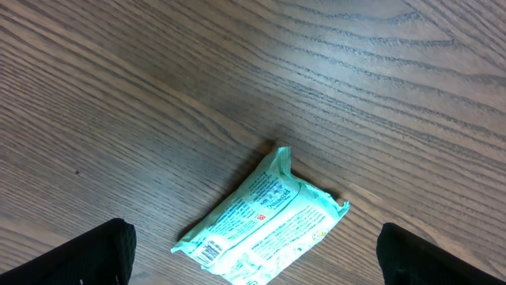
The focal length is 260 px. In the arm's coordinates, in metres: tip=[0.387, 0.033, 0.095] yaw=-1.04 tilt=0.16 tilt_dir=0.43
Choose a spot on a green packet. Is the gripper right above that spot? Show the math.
Green packet: pixel (277, 217)
Spot straight below the gripper: (250, 148)
Offset right in the image ≈ 0.018 m
Offset up in the image ≈ -0.042 m
Image right, in the arm's axes = (cos(yaw), sin(yaw)) = (cos(-1.04), sin(-1.04)) = (0.506, -0.862)
Image up, in the arm's axes = (-sin(yaw), cos(yaw)) = (0.862, 0.506)
Move = offset right × image right + offset up × image up = 0.018 × (0.506, -0.862) + (-0.042) × (0.862, 0.506) = (-0.027, -0.037) m
Target = tip + move = (0.387, 0.033) + (-0.027, -0.037) = (0.360, -0.004) m
Length of the move = √((-0.027)² + (-0.037)²) = 0.046 m
Lined up (within 0.02 m)? 0.046 ≥ 0.02, so no
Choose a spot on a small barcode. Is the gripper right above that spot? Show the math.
Small barcode: pixel (209, 253)
Spot straight below the gripper: (250, 148)
Offset right in the image ≈ -0.031 m
Offset up in the image ≈ -0.081 m
Image right, in the arm's axes = (cos(yaw), sin(yaw)) = (cos(-1.04), sin(-1.04)) = (0.506, -0.862)
Image up, in the arm's axes = (-sin(yaw), cos(yaw)) = (0.862, 0.506)
Move = offset right × image right + offset up × image up = -0.031 × (0.506, -0.862) + (-0.081) × (0.862, 0.506) = (-0.086, -0.014) m
Target = tip + move = (0.387, 0.033) + (-0.086, -0.014) = (0.301, 0.019) m
Length of the move = √((-0.086)² + (-0.014)²) = 0.087 m
Lined up (within 0.02 m)? 0.087 ≥ 0.02, so no
